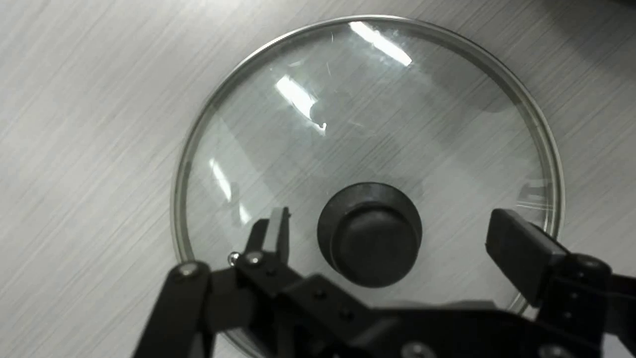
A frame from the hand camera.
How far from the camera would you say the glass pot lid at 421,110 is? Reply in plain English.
The estimated depth of the glass pot lid at 421,110 from the camera is 22.7 centimeters.
